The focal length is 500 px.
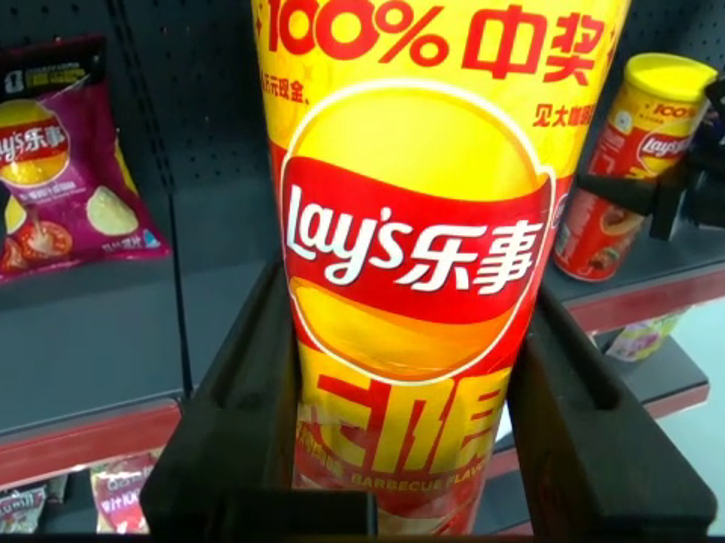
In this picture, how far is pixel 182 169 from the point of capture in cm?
58.2

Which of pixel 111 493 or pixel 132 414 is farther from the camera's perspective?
pixel 111 493

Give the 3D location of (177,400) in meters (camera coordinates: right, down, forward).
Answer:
(-0.149, 0.104, 0.398)

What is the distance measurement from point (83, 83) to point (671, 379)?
3.494 feet

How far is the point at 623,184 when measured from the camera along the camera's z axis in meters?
0.436

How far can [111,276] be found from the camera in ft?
1.630

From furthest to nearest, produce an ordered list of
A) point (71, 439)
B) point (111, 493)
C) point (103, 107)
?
point (111, 493) > point (103, 107) > point (71, 439)

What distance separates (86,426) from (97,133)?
11.18 inches

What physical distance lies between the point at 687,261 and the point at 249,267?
0.476 m

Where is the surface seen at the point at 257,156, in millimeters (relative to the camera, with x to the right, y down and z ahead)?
(-127, -140, 602)

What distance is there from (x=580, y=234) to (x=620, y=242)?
0.119 feet

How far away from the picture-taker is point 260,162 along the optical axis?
60.6 centimetres

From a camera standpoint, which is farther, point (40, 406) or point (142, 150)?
point (142, 150)

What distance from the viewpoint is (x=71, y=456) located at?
38.7cm

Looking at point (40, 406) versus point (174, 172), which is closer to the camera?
point (40, 406)

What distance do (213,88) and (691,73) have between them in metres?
0.449

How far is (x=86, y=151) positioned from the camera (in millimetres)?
474

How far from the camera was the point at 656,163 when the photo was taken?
421 millimetres

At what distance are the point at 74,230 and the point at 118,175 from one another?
0.074 m

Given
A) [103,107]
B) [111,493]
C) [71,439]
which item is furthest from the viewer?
[111,493]

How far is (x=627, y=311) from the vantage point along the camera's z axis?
51.6 cm

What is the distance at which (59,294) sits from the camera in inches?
18.79

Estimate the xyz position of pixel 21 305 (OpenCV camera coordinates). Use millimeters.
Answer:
(-324, 32, 466)
